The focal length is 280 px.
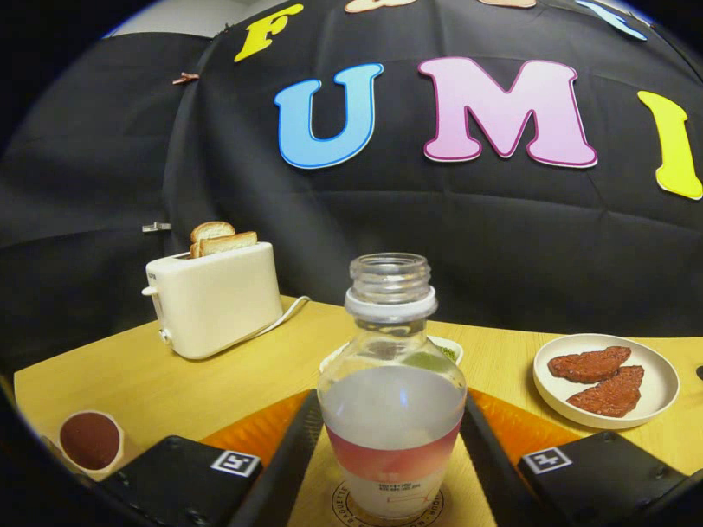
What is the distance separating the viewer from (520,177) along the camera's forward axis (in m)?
0.431

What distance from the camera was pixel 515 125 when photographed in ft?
1.348

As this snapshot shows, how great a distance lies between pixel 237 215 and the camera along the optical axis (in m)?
0.800

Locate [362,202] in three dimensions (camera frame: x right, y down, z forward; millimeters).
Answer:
(21, -149, 597)

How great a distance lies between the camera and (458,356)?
0.304 metres

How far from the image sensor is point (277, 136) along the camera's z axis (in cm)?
68.2

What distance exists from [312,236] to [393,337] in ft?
1.950

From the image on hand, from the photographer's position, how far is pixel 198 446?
6.9cm

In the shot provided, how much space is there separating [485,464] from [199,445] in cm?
10.7

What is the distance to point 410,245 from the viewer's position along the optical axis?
0.561 m

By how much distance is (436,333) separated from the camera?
0.400 meters

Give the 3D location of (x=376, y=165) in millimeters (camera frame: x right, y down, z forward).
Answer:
(46, -238, 566)

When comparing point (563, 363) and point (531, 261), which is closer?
point (563, 363)

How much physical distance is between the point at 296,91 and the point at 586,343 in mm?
894

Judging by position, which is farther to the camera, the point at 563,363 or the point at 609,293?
the point at 609,293

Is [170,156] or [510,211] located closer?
[510,211]

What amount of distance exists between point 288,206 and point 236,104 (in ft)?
1.681

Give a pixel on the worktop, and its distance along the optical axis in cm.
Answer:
(178,388), 30.1 cm
